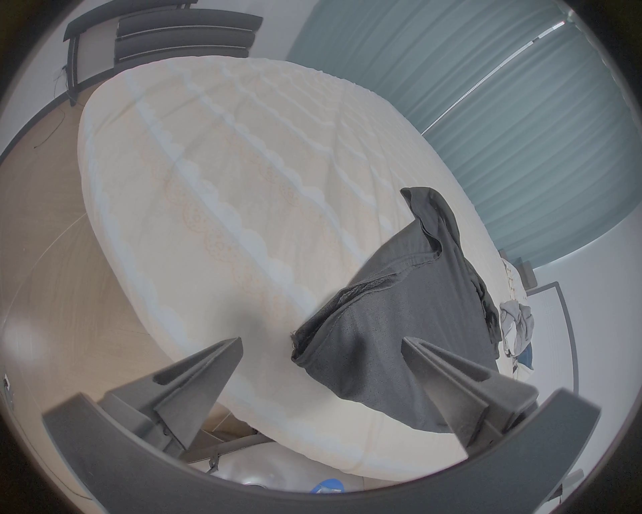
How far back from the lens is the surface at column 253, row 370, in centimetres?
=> roughly 9.2 cm
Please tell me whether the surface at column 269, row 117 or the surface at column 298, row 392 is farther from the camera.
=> the surface at column 269, row 117
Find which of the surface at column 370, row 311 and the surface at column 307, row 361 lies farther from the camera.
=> the surface at column 370, row 311
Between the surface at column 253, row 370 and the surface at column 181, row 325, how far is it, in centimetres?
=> roughly 5.2 cm
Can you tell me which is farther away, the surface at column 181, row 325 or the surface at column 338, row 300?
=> the surface at column 338, row 300
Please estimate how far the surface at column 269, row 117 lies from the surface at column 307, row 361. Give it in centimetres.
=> roughly 26.9 cm
